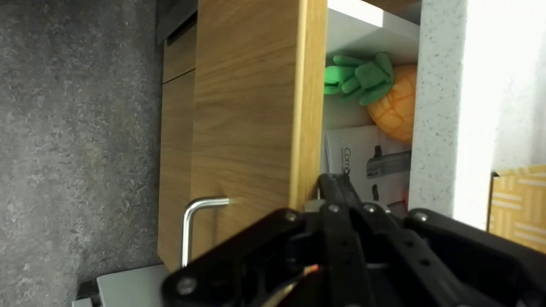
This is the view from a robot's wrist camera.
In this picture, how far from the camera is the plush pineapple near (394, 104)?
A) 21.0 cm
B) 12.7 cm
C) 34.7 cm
C
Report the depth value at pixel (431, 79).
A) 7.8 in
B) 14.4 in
A
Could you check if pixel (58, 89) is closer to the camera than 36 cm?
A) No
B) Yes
A
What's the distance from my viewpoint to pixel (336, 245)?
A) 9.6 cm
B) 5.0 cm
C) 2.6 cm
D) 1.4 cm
A
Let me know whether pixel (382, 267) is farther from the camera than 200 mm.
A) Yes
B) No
B
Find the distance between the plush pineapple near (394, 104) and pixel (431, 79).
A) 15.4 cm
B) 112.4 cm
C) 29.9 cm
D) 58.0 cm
A
